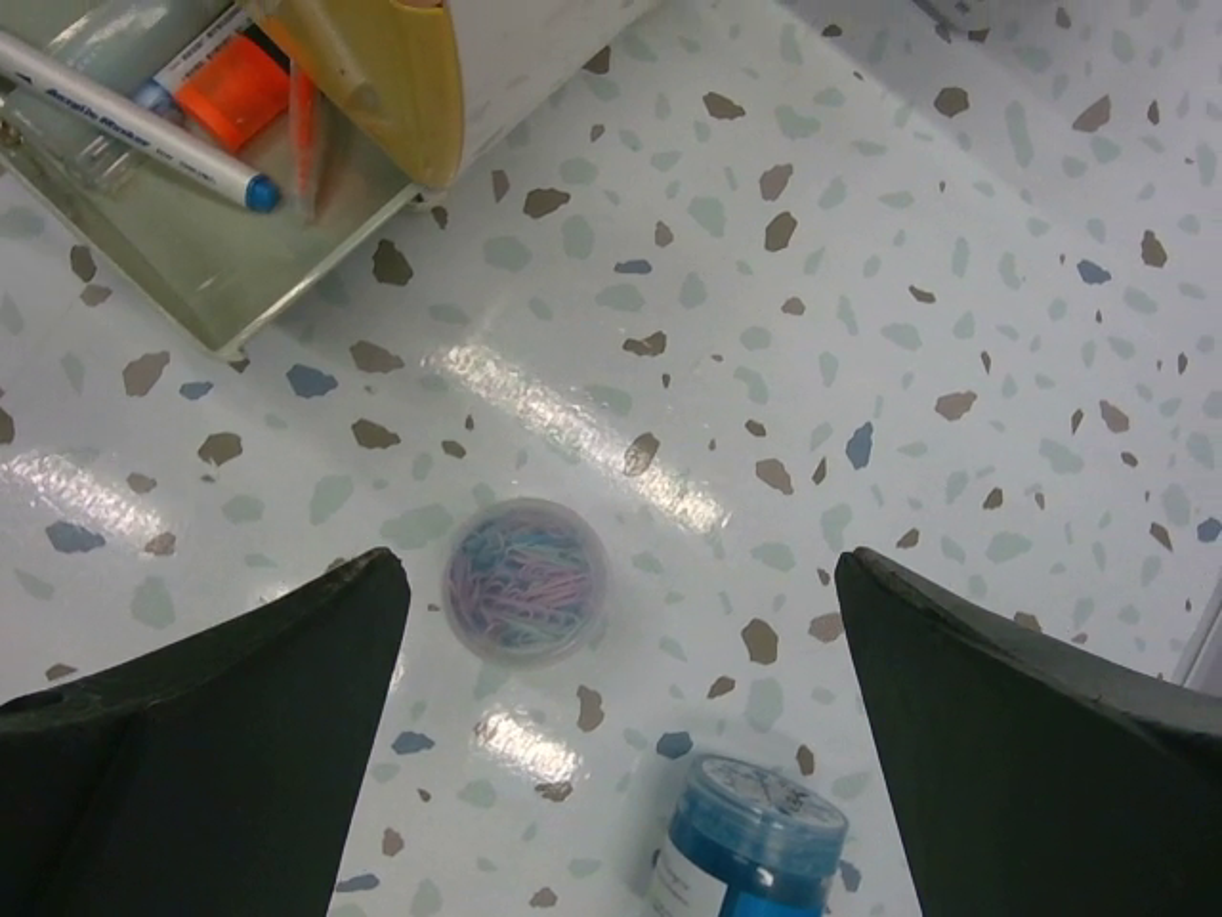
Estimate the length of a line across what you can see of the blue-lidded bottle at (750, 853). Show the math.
Physical span ~ 6.1 cm
Opposite edges: (669, 831), (831, 876)
Apparent span = sqrt((831 - 669)**2 + (876 - 831)**2) = 168 px
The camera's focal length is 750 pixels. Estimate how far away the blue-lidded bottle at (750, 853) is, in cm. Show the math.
Distance = focal length * physical span / apparent span = 750 * 6.1 / 168 = 27.2 cm
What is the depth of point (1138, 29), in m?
0.378
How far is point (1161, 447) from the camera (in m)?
0.375
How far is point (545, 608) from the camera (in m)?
0.281
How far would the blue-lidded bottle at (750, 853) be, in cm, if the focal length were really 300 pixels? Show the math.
Distance = focal length * physical span / apparent span = 300 * 6.1 / 168 = 10.9 cm
